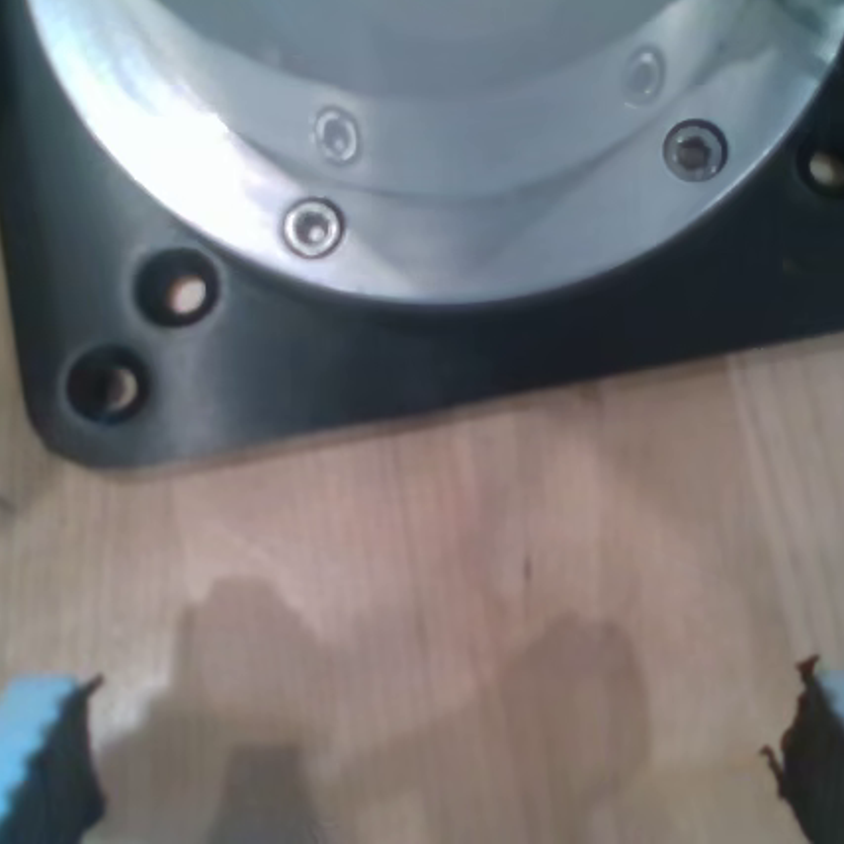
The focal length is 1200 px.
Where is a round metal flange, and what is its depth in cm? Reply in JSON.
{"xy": [526, 186], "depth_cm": 13.4}
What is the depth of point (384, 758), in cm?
17.3
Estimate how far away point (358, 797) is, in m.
0.173
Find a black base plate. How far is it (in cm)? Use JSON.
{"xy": [793, 261], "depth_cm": 17.5}
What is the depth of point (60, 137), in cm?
18.0
